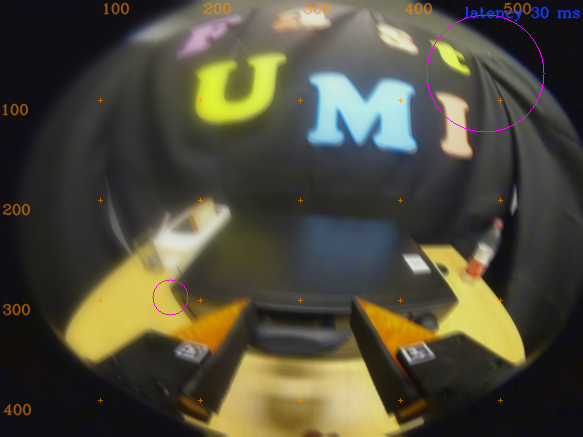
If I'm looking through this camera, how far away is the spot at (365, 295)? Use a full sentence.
Judging by eye, the spot at (365, 295) is 16.9 centimetres from the camera.
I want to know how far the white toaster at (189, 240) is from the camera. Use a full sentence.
The camera is separated from the white toaster at (189, 240) by 31.6 centimetres.
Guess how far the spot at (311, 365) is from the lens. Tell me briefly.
The depth of the spot at (311, 365) is 22.3 centimetres.
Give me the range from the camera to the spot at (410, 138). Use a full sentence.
From where the picture was taken, the spot at (410, 138) is about 49.1 centimetres away.
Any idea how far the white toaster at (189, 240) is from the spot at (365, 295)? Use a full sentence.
The vector from the white toaster at (189, 240) to the spot at (365, 295) has a length of 29.9 centimetres.
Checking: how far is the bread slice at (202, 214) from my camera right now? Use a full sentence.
From the lens, the bread slice at (202, 214) is about 38.8 centimetres away.
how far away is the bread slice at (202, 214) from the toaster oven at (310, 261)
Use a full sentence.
The real-world distance between the toaster oven at (310, 261) and the bread slice at (202, 214) is approximately 27.5 centimetres.
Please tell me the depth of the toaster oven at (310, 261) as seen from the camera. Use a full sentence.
The distance from the camera to the toaster oven at (310, 261) is 22.9 centimetres.
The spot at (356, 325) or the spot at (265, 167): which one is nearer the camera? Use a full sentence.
Comparing the spot at (356, 325) and the spot at (265, 167), the smaller distance from the camera belongs to the spot at (356, 325).
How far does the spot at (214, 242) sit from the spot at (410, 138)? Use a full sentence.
In the real scene, the spot at (410, 138) and the spot at (214, 242) are separated by 63.7 centimetres, point to point.
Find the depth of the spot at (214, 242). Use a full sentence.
The distance from the camera to the spot at (214, 242) is 26.7 centimetres.
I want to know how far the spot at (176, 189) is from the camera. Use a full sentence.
The spot at (176, 189) lies at roughly 60.9 centimetres from the camera.
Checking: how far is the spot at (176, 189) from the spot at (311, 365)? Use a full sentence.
The direct distance between the spot at (176, 189) and the spot at (311, 365) works out to 70.3 centimetres.
